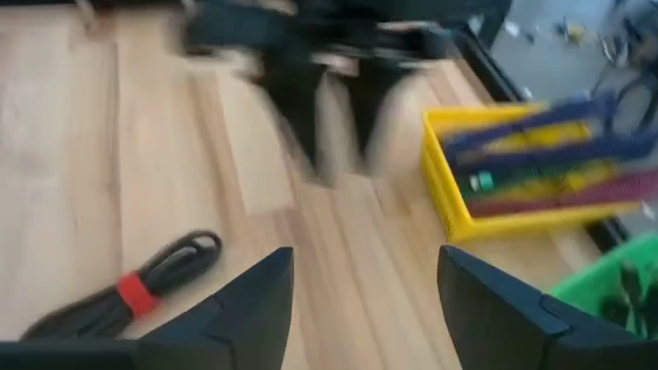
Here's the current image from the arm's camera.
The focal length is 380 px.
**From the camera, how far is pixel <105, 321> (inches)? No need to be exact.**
The depth is 9 inches.

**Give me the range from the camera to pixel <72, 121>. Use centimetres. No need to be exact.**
Pixel <72, 121> sits about 34 centimetres away.

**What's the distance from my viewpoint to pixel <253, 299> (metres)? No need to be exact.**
Pixel <253, 299> sits about 0.07 metres away.

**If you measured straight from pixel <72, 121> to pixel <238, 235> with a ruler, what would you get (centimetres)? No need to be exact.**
Close to 19 centimetres.

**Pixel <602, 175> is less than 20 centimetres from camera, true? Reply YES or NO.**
NO.

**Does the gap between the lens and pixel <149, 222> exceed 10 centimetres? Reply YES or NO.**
YES.

